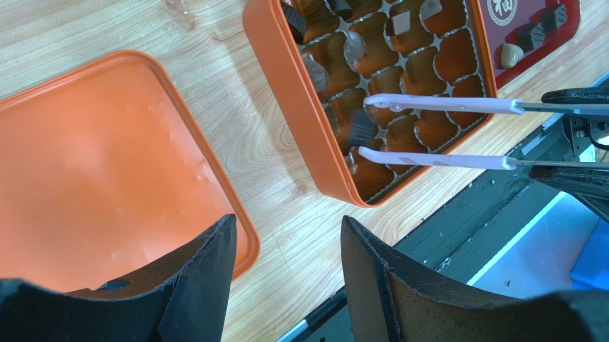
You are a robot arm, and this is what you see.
For a person standing where the camera is and facing the same way, which hand, left or right, is farther from the orange box @ (421, 64)? Answer: left
Is the right half of the image free of the part of the orange box @ (421, 64)? Answer: no
If you ran np.flipud on the photo, which side would the glossy dark red tray @ (504, 18) appear on, left or right? Answer: right
